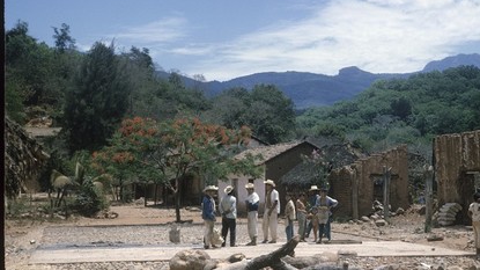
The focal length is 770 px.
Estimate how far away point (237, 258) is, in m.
12.031
